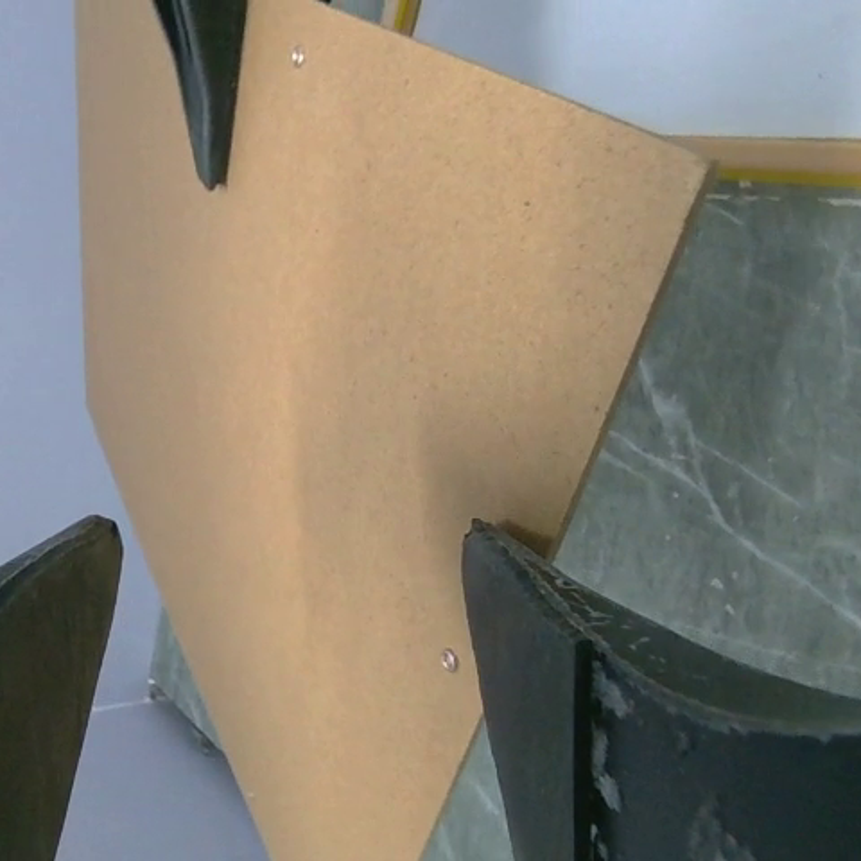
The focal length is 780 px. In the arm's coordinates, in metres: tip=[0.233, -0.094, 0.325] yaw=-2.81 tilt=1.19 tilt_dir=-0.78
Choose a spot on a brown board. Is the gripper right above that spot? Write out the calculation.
Brown board: pixel (368, 314)
Spot straight below the gripper: (409, 524)
Error right in the image: about -0.005 m
Error up in the image: about 0.047 m
Image right, in the arm's axes = (cos(yaw), sin(yaw)) = (cos(-2.81), sin(-2.81)) = (-0.946, -0.326)
Image up, in the arm's axes = (-sin(yaw), cos(yaw)) = (0.326, -0.946)
Move = error right * image right + error up * image up = -0.005 * (-0.946, -0.326) + 0.047 * (0.326, -0.946) = (0.020, -0.043) m
Target = tip + move = (0.233, -0.094) + (0.020, -0.043) = (0.253, -0.137) m
Length of the move = sqrt(0.020^2 + (-0.043)^2) = 0.047 m
Lined up (within 0.02 m)? 0.047 >= 0.02, so no
